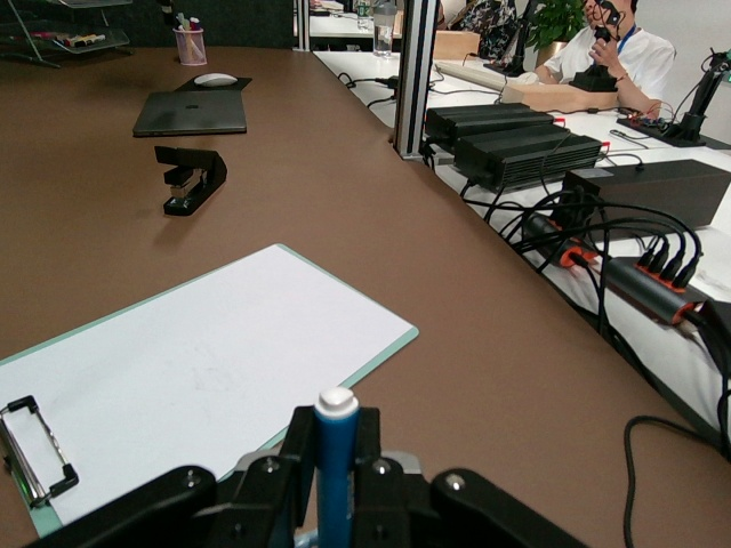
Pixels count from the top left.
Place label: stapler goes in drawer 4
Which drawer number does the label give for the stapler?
The label says the stapler goes in drawer 4.
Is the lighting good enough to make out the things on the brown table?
Yes, the table is lit evenly enough to see the things on it clearly.
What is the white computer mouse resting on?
A black mouse pad
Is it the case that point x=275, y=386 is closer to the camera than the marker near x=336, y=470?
No
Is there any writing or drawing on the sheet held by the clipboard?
No clear writing, it looks mostly blank white
